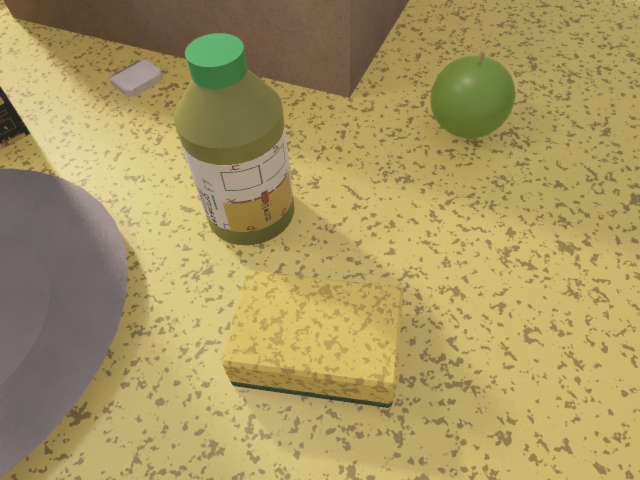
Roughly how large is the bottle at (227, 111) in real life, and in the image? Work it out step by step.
Actual size ≈ 13.3 cm
Opposite edges: (202, 36), (270, 239)
Size in pixels = √((270 − 202)² + (239 − 36)²) = 214 px
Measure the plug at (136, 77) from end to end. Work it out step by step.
Actual size ≈ 4.0 cm
Opposite edges: (117, 88), (157, 67)
Size in pixels = √((157 − 117)² + (88 − 67)²) = 45 px
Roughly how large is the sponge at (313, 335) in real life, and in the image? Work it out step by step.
Actual size ≈ 9.0 cm
Opposite edges: (231, 324), (399, 348)
Size in pixels = √((399 − 231)² + (348 − 324)²) = 170 px
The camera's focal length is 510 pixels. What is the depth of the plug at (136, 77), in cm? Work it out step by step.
Distance from the camera = focal length × actual size / size in pixels = 510 × 4.0 / 45 = 45.3 cm
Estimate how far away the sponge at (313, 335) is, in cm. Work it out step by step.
Distance from the camera = focal length × actual size / size in pixels = 510 × 9.0 / 170 = 27.0 cm
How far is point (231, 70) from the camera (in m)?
0.255
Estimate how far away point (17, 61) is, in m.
0.484
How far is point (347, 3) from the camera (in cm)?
36.7
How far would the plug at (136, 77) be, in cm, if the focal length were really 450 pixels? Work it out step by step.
Distance from the camera = focal length × actual size / size in pixels = 450 × 4.0 / 45 = 40.0 cm
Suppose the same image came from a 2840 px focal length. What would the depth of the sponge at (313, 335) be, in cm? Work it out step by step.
Distance from the camera = focal length × actual size / size in pixels = 2840 × 9.0 / 170 = 150.4 cm
